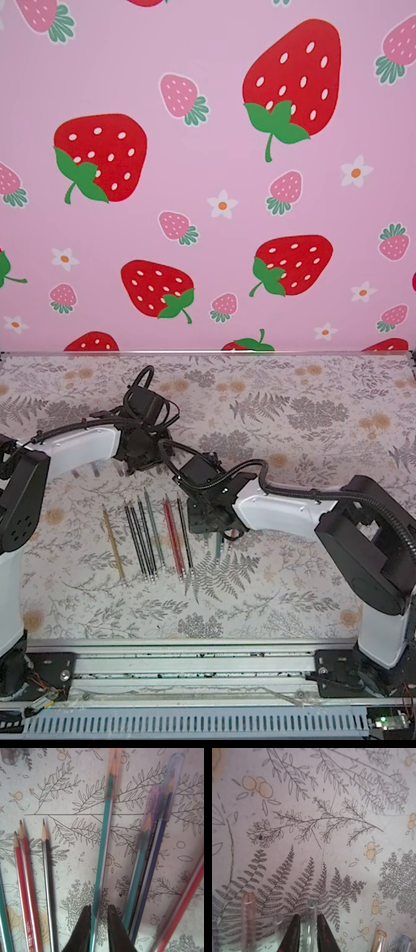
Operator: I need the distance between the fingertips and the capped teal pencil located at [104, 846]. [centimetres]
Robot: approx. 5.2 centimetres
